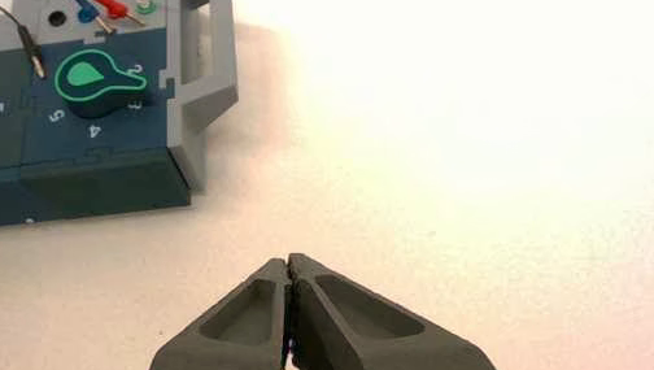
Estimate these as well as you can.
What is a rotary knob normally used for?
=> It is turned to choose a setting or adjust a value.
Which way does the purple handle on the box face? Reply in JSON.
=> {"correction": "The handle on the box is grey, not purple.", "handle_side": "right side of the box in the image"}
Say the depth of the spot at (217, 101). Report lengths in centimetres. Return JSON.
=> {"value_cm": 37.3}
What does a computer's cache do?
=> It keeps frequently used data close at hand so it can be accessed faster.
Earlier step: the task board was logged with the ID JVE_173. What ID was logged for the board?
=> The board was logged with the ID JVE_173.
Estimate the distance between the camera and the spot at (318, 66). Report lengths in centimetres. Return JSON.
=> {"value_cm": 47.4}
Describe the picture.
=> A dark gripper points at a pale, brightly lit surface, with part of a dark blue and grey box with a numbered knob at the upper left.
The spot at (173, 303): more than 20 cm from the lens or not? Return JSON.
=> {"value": true}
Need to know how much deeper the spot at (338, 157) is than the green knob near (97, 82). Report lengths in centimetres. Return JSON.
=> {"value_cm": 9.8}
